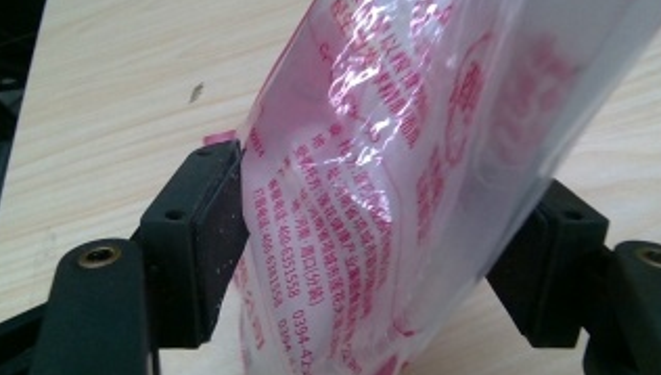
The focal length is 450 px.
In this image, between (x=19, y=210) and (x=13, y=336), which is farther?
(x=19, y=210)

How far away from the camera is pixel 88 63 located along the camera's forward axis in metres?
0.286

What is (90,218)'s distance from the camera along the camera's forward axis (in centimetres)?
21.3

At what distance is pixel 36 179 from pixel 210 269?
0.673 feet

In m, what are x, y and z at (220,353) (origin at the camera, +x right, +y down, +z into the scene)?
(-0.041, 0.061, 0.168)

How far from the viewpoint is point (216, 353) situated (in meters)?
0.169

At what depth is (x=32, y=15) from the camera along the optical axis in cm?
118.7

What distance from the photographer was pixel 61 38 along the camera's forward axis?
0.308 metres

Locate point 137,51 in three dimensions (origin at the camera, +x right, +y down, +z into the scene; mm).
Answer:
(-124, -87, 285)

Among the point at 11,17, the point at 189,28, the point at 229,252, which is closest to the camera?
the point at 229,252

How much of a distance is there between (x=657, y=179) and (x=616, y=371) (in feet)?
0.479

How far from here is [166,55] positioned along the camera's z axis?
0.911 feet

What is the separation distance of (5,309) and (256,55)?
0.176 meters

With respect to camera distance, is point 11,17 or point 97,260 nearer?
point 97,260

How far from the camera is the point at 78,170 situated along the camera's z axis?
0.232 m

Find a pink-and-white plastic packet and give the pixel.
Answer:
[425, 135]

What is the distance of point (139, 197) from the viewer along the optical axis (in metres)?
0.215

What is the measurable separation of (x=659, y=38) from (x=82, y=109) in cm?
31.1
